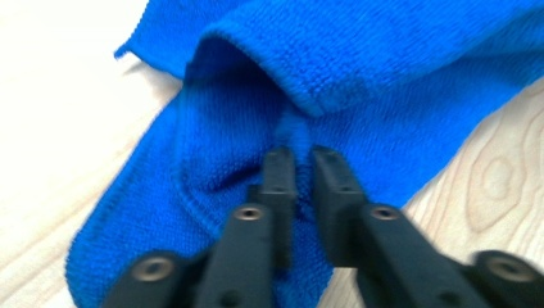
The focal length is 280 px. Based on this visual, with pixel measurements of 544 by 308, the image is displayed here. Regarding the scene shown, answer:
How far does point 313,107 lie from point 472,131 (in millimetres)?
96

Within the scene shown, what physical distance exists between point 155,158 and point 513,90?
0.176m

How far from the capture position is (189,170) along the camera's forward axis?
3.70 inches

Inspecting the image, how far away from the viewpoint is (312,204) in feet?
0.294

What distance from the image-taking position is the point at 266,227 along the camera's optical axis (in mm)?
65

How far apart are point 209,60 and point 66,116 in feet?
0.270

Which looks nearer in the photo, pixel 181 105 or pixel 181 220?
pixel 181 220

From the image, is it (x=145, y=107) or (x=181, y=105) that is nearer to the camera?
(x=181, y=105)

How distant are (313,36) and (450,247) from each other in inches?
3.84

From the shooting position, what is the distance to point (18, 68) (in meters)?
0.143

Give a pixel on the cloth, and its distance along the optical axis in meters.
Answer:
[358,71], 0.081 meters

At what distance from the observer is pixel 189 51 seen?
0.397 ft

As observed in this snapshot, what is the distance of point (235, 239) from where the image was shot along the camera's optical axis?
0.061 meters

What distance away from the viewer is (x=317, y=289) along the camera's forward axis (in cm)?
8.1

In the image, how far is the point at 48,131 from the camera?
0.126m

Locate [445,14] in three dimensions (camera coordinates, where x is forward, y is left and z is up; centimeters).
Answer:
(10.6, -6.7, 5.4)

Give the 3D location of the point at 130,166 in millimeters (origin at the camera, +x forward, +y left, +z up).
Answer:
(96, 49, -4)

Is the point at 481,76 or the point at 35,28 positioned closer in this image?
the point at 481,76
